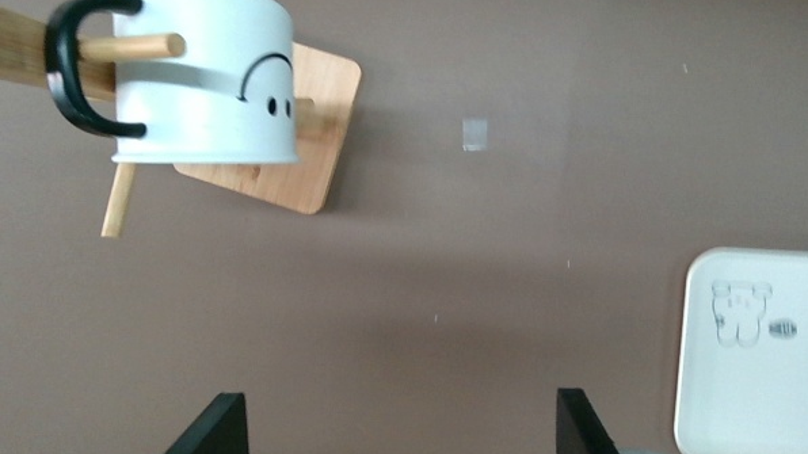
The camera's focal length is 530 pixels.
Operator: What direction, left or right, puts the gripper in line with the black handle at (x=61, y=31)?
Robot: Left!
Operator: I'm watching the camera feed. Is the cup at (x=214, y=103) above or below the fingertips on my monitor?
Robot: The cup at (x=214, y=103) appears above the fingertips in the shot.
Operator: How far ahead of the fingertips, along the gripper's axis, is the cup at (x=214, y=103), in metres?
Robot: About 0.095 m along the axis.
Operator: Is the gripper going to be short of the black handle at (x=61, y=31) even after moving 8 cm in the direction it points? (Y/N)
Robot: N
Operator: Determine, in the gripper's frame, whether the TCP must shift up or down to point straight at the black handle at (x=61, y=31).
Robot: Move up.
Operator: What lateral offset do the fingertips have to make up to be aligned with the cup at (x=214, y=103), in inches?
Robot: It comes to 3.8 in to the left.
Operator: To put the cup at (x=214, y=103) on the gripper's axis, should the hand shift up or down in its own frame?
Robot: Move up.
